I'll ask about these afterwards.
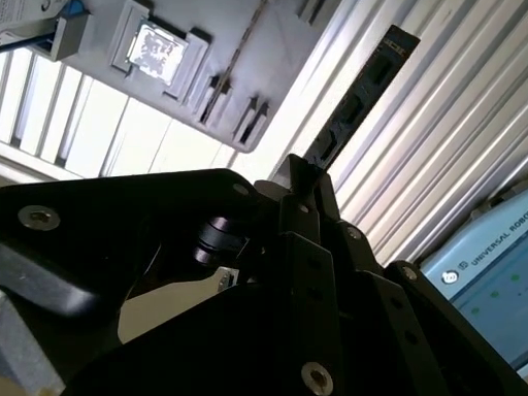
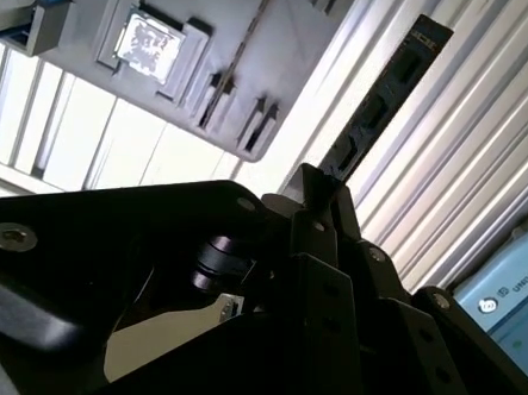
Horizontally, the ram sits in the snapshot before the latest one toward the right.
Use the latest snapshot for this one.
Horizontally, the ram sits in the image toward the right.
